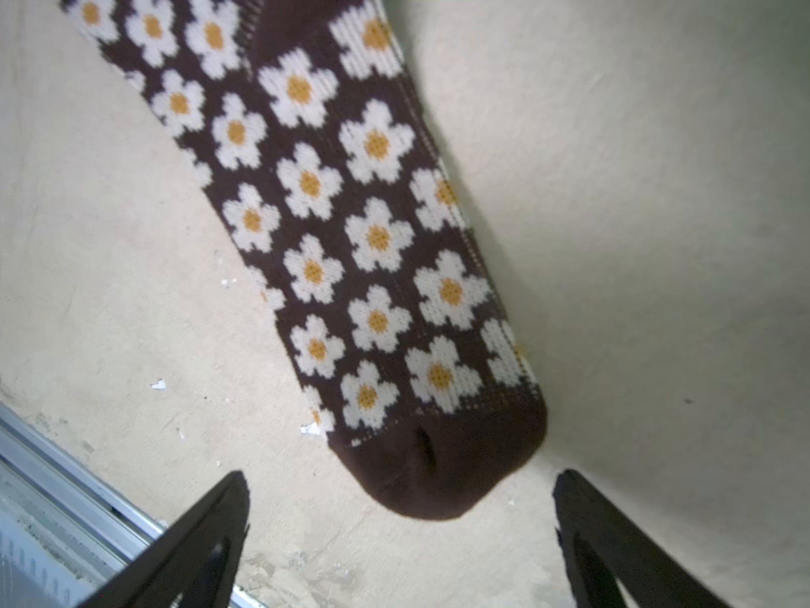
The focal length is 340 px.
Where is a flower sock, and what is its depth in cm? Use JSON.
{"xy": [277, 87], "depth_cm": 10.4}
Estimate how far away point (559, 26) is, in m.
0.08
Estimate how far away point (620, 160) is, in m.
0.09
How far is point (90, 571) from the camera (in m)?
0.22
